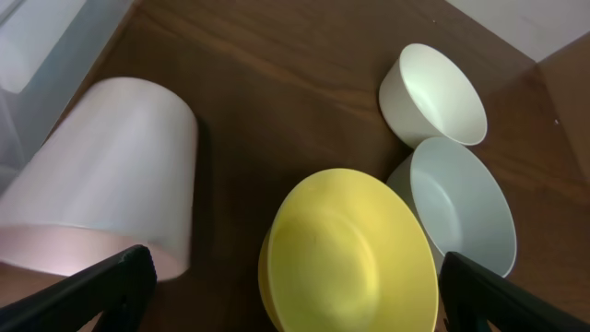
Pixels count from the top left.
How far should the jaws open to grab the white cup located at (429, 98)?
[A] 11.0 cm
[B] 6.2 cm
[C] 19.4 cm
[A]
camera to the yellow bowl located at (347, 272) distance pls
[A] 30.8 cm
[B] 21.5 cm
[B]
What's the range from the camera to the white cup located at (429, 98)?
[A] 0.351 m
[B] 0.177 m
[A]
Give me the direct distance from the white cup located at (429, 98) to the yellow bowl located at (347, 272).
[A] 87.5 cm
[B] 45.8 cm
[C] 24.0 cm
[C]
